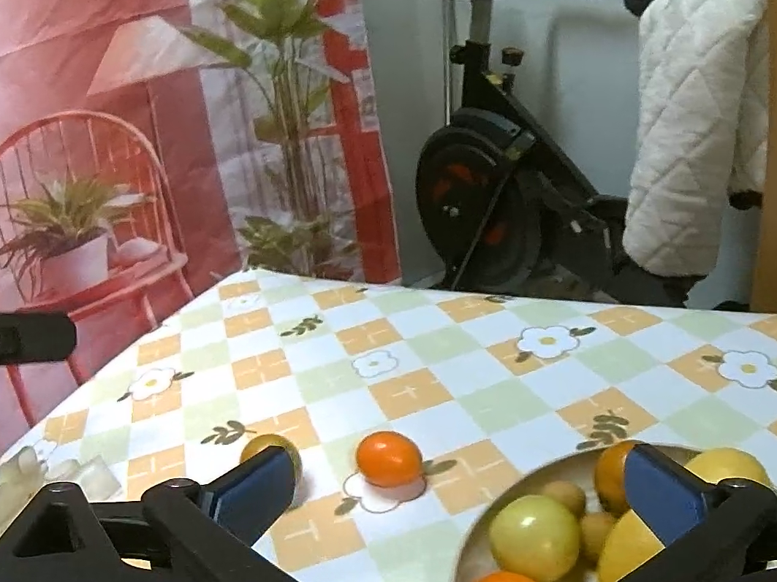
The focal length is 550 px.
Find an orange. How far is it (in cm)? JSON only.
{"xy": [389, 459], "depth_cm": 34.0}
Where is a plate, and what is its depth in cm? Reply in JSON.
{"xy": [466, 572], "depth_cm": 26.6}
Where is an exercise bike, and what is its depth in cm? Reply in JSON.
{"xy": [511, 209], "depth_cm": 134.2}
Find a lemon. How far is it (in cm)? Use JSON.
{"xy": [632, 545], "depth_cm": 22.4}
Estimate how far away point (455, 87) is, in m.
1.614
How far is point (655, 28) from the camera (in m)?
0.778
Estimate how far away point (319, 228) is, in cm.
118.5
